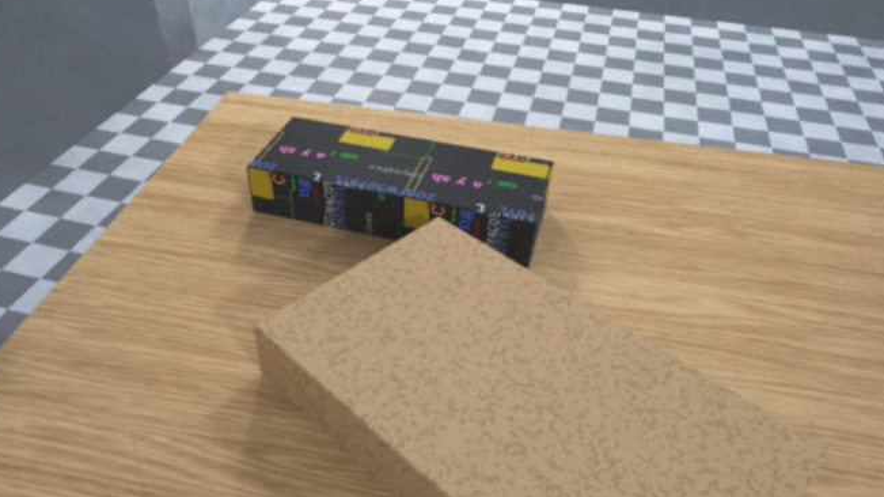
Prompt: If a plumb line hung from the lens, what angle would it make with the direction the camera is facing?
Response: 51°.

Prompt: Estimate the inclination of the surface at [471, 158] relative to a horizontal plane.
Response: 0°.

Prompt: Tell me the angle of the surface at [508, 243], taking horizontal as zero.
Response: 90°.

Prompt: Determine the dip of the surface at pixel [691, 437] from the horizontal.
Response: 0°.

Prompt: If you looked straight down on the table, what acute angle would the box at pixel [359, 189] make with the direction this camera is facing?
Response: 78°.

